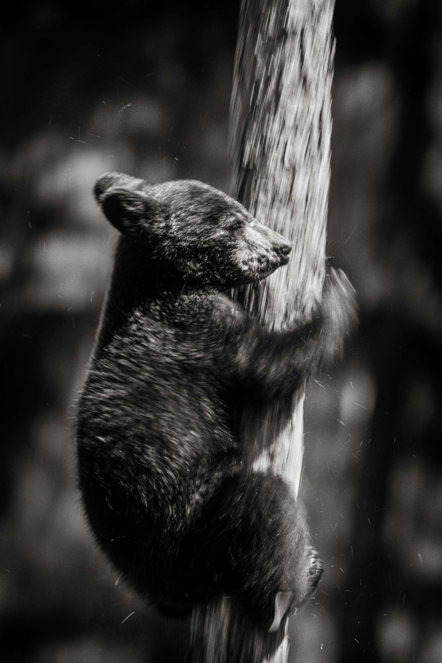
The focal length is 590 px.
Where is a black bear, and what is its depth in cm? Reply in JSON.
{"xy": [193, 402], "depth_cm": 71.6}
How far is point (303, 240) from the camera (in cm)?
70.3
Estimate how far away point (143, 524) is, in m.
0.700
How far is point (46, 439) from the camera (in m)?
0.758
